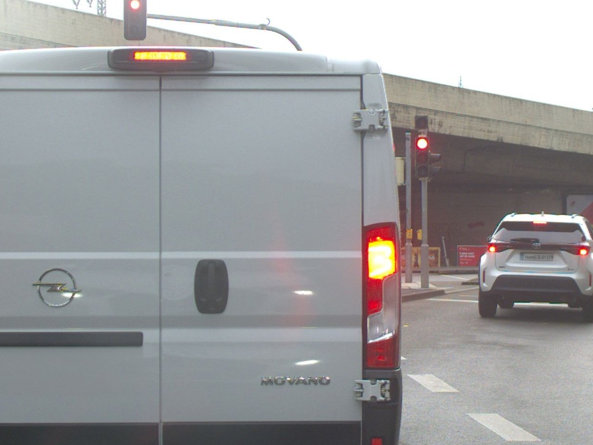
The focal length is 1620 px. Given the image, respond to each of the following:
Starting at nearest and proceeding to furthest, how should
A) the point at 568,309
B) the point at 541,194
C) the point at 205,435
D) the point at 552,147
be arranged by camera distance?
the point at 205,435
the point at 568,309
the point at 552,147
the point at 541,194

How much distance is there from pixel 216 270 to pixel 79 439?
883 mm

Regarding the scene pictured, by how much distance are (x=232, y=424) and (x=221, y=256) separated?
0.69 m

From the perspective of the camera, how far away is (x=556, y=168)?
68.4m

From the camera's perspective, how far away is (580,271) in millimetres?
23432

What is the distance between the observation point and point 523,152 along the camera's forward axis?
217 feet

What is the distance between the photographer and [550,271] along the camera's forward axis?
2351cm

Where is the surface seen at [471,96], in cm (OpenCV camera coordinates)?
(622, -446, 5798)

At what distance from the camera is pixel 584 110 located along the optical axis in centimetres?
6484

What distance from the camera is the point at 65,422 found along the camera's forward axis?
21.9ft

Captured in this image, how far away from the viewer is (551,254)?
924 inches

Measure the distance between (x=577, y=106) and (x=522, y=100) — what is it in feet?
14.3

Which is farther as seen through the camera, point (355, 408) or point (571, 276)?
point (571, 276)

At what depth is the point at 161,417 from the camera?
663cm

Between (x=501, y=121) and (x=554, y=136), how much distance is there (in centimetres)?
418

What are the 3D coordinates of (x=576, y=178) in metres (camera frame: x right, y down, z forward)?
(11.99, -1.86, 69.91)

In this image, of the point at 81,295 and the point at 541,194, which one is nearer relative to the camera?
the point at 81,295

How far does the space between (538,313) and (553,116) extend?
1571 inches

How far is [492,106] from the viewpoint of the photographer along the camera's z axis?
59148mm

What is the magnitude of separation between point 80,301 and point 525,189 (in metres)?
66.7

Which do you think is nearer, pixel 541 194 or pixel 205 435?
pixel 205 435

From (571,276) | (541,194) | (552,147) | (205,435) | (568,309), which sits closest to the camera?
(205,435)

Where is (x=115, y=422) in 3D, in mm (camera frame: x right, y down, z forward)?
(-740, 817, 6642)
